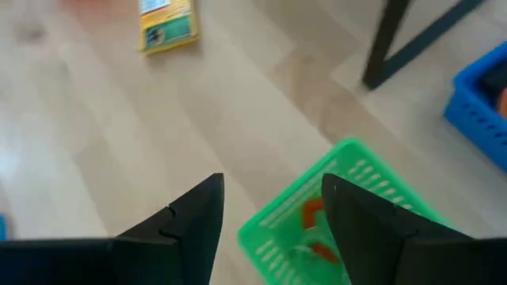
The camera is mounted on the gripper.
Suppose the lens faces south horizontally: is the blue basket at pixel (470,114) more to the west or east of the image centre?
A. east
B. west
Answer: B
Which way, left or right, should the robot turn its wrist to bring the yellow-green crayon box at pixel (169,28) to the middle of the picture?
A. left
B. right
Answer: A
